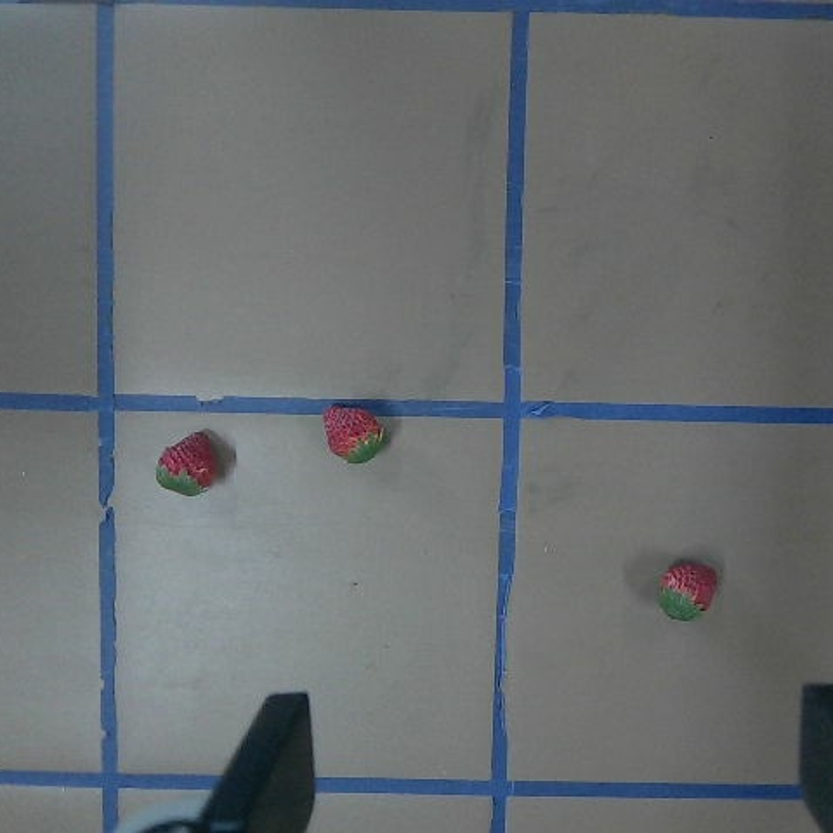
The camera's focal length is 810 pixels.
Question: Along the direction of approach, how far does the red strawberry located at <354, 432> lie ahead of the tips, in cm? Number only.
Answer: 30.1

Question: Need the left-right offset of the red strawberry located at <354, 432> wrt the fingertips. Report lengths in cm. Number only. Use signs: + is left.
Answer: +9.2

